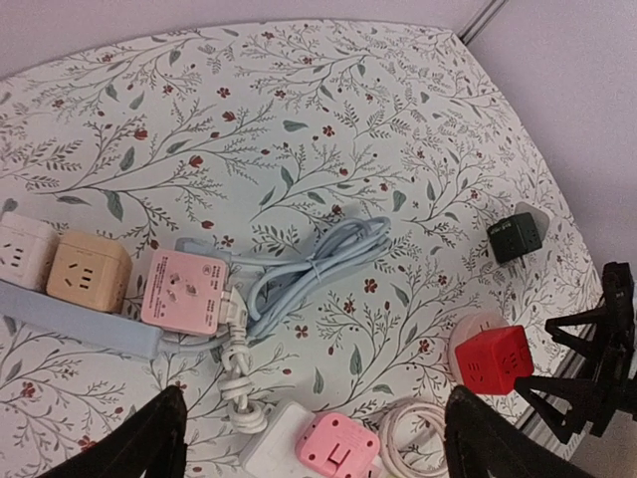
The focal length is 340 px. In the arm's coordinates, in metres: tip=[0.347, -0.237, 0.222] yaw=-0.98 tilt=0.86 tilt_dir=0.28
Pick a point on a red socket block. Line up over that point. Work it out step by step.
Red socket block: pixel (494, 358)
Where the gripper would land: (238, 377)
Error right in the picture ≈ 0.233 m
Error up in the picture ≈ 0.008 m
Picture right, in the arm's axes = (cos(yaw), sin(yaw)) = (cos(-0.98), sin(-0.98)) = (0.557, -0.830)
Picture up, in the arm's axes = (-sin(yaw), cos(yaw)) = (0.830, 0.557)
Move = error right × picture right + error up × picture up = 0.233 × (0.557, -0.830) + 0.008 × (0.830, 0.557) = (0.136, -0.189) m
New position = tip + move = (0.347, -0.237) + (0.136, -0.189) = (0.483, -0.426) m
Distance to move = √(0.136² + (-0.189)²) = 0.233 m
Lined up before the move (within 0.02 m)? 0.233 ≥ 0.02, so no
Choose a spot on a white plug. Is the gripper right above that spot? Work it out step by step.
White plug: pixel (30, 241)
Where the gripper would land: (238, 377)
Error right in the picture ≈ -0.189 m
Error up in the picture ≈ 0.086 m
Picture right, in the arm's axes = (cos(yaw), sin(yaw)) = (cos(-0.98), sin(-0.98)) = (0.557, -0.830)
Picture up, in the arm's axes = (-sin(yaw), cos(yaw)) = (0.830, 0.557)
Move = error right × picture right + error up × picture up = -0.189 × (0.557, -0.830) + 0.086 × (0.830, 0.557) = (-0.034, 0.205) m
New position = tip + move = (0.347, -0.237) + (-0.034, 0.205) = (0.313, -0.032) m
Distance to move = √((-0.034)² + 0.205²) = 0.208 m
Lined up (within 0.02 m)? 0.208 ≥ 0.02, so no
